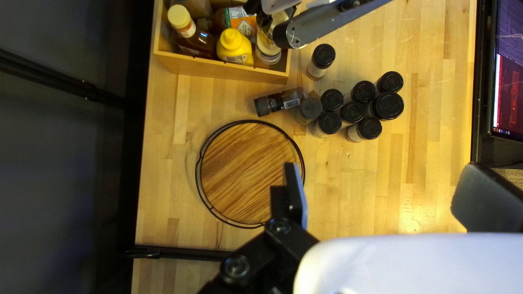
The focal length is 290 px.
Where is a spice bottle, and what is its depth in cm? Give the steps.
Pixel: (278, 101)
Edges: (255, 108), (304, 93)
Apparent size = √((304 - 255)² + (108 - 93)²) = 51 px
Real size ≈ 11.5 cm
Distance from the camera = focal length × real size / apparent size = 290 × 11.5 / 51 = 65.4 cm
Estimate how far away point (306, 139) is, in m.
0.671
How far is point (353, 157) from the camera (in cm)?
66.7
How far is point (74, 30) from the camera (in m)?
0.664
